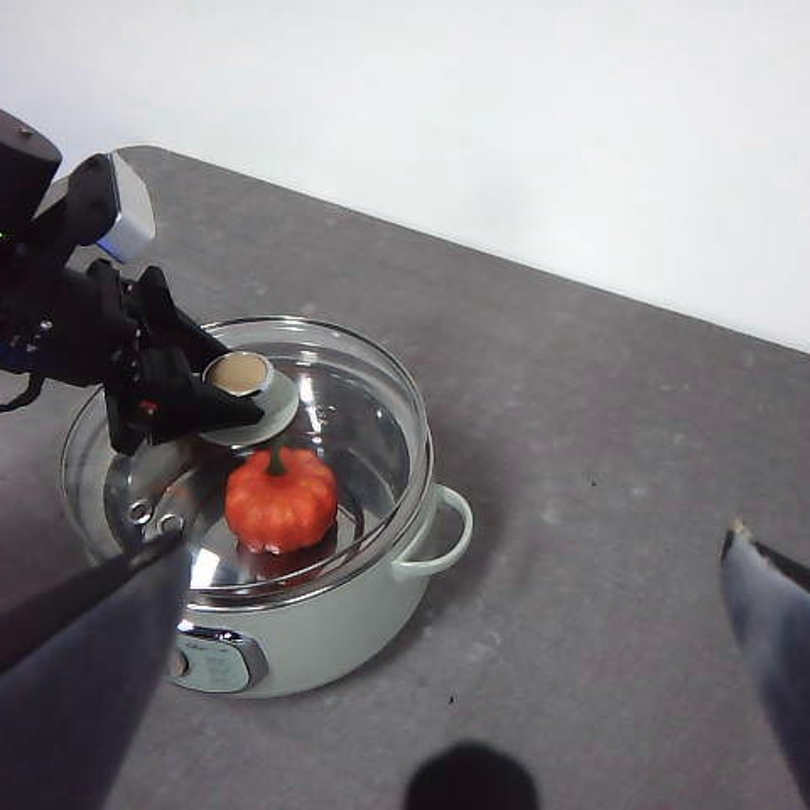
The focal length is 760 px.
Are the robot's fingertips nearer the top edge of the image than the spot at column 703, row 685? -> Yes
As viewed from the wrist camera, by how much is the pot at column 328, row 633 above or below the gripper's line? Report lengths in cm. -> Down 23.8 centimeters
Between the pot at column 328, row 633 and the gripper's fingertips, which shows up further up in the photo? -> The gripper's fingertips
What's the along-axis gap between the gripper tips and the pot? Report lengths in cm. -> 28.1 centimeters
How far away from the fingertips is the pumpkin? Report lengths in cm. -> 42.6 centimeters
